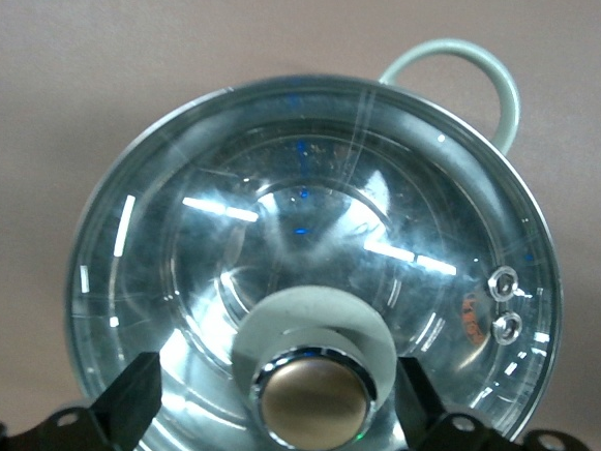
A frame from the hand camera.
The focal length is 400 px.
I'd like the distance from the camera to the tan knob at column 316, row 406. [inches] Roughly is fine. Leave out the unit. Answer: 5
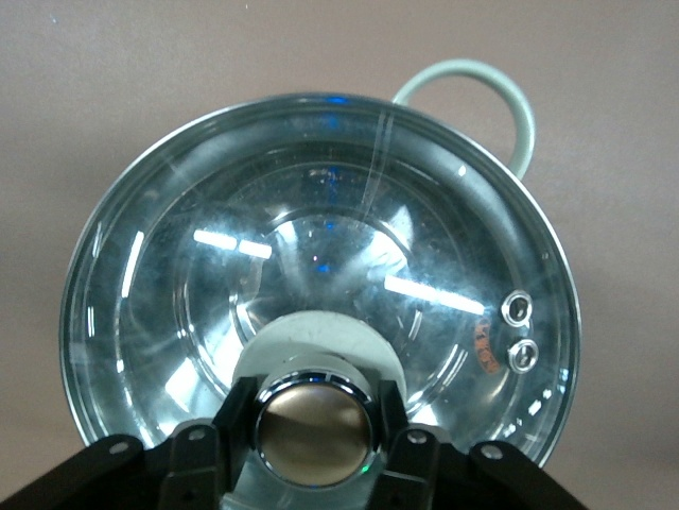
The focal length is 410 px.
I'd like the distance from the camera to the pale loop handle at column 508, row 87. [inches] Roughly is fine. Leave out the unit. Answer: 12
